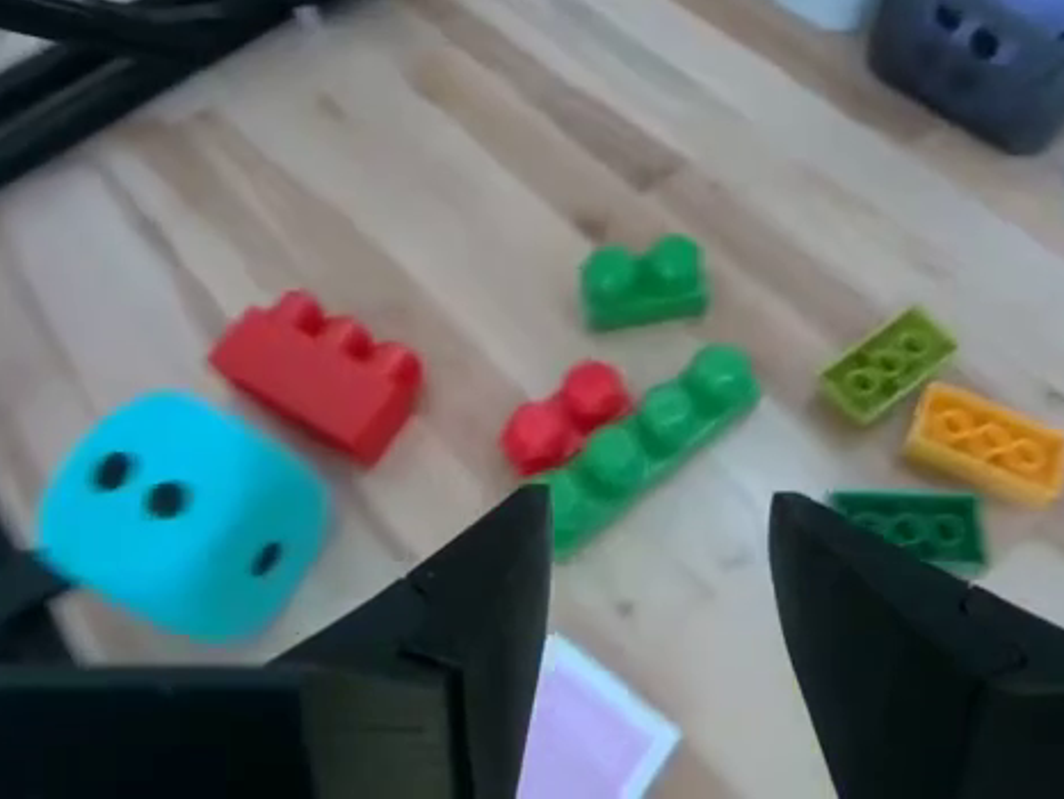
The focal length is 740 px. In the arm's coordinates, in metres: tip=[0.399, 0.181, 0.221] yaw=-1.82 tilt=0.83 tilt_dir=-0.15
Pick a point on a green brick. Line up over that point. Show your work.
Green brick: pixel (633, 453)
Spot straight below the gripper: (676, 682)
Offset right in the picture ≈ -0.014 m
Offset up in the picture ≈ 0.090 m
Picture right, in the arm's axes = (cos(yaw), sin(yaw)) = (cos(-1.82), sin(-1.82)) = (-0.247, -0.969)
Picture up, in the arm's axes = (-sin(yaw), cos(yaw)) = (0.969, -0.247)
Move = offset right · picture right + offset up · picture up = -0.014 · (-0.247, -0.969) + 0.090 · (0.969, -0.247) = (0.091, -0.009) m
Target = tip + move = (0.399, 0.181) + (0.091, -0.009) = (0.490, 0.172) m
Distance to move = √(0.091² + (-0.009)²) = 0.091 m
Lined up to begin with (within 0.02 m)? 0.091 ≥ 0.02, so no
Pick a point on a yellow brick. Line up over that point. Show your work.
Yellow brick: pixel (973, 437)
Spot straight below the gripper: (676, 682)
Offset right in the picture ≈ 0.138 m
Offset up in the picture ≈ 0.100 m
Picture right, in the arm's axes = (cos(yaw), sin(yaw)) = (cos(-1.82), sin(-1.82)) = (-0.247, -0.969)
Picture up, in the arm's axes = (-sin(yaw), cos(yaw)) = (0.969, -0.247)
Move = offset right · picture right + offset up · picture up = 0.138 · (-0.247, -0.969) + 0.100 · (0.969, -0.247) = (0.063, -0.158) m
Target = tip + move = (0.399, 0.181) + (0.063, -0.158) = (0.462, 0.023) m
Distance to move = √(0.063² + (-0.158)²) = 0.170 m
Lined up to begin with (within 0.02 m)? 0.170 ≥ 0.02, so no
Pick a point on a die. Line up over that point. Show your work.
Die: pixel (183, 510)
Spot straight below the gripper: (676, 682)
Offset right in the picture ≈ -0.184 m
Offset up in the picture ≈ 0.054 m
Picture right, in the arm's axes = (cos(yaw), sin(yaw)) = (cos(-1.82), sin(-1.82)) = (-0.247, -0.969)
Picture up, in the arm's axes = (-sin(yaw), cos(yaw)) = (0.969, -0.247)
Move = offset right · picture right + offset up · picture up = -0.184 · (-0.247, -0.969) + 0.054 · (0.969, -0.247) = (0.098, 0.165) m
Target = tip + move = (0.399, 0.181) + (0.098, 0.165) = (0.497, 0.346) m
Distance to move = √(0.098² + 0.165²) = 0.192 m
Lined up to begin with (within 0.02 m)? 0.192 ≥ 0.02, so no
